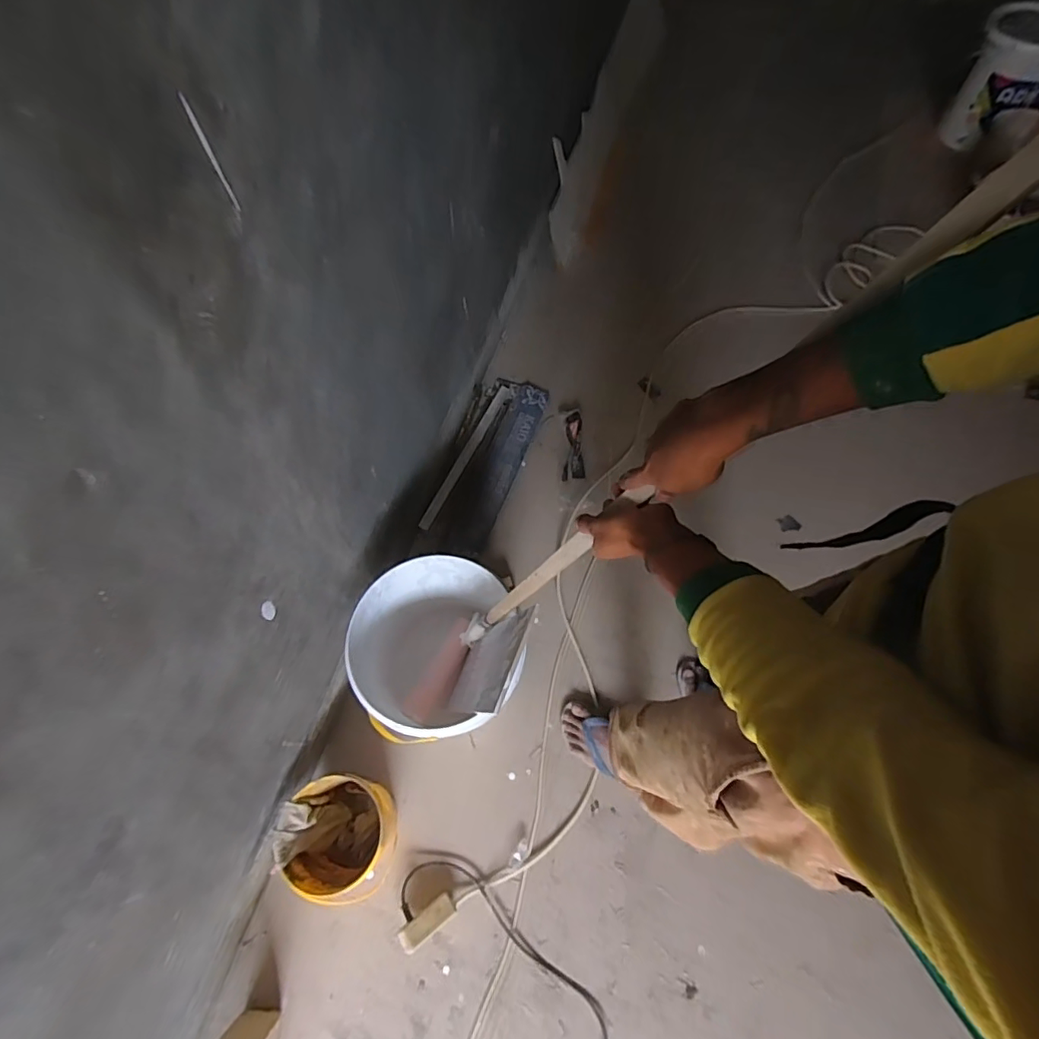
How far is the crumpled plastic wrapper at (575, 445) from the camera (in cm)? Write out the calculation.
Edge pixels: (574, 409), (574, 479)
True size ≈ 19.3 cm
Size in pixels = 479 - 409 = 70 px
Focal length ≈ 530 px
Distance = focal length * true size / size in pixels = 530 * 19.3 / 70 = 146.1 cm
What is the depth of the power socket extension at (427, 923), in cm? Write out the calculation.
Edge pixels: (401, 946), (454, 899)
True size ≈ 13.2 cm
Size in pixels = sqrt((454 - 401)^2 + (946 - 899)^2) = 71 px
Distance = focal length * true size / size in pixels = 530 * 13.2 / 71 = 98.5 cm
